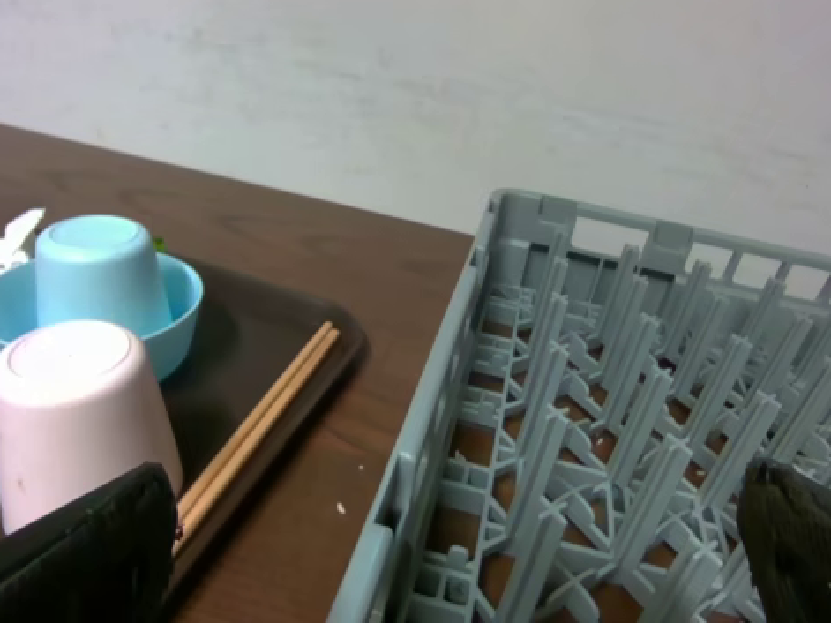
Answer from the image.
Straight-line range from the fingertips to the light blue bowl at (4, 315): 32.8 cm.
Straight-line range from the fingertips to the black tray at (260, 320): 35.0 cm.
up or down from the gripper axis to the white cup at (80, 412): Down.
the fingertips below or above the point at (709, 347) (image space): Below.
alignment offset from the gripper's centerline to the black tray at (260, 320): Left: 13.6 cm; down: 11.3 cm.
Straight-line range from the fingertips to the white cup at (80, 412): 18.1 cm.
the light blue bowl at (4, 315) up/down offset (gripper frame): Down: 6.5 cm.
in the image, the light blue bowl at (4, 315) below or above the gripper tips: Above.
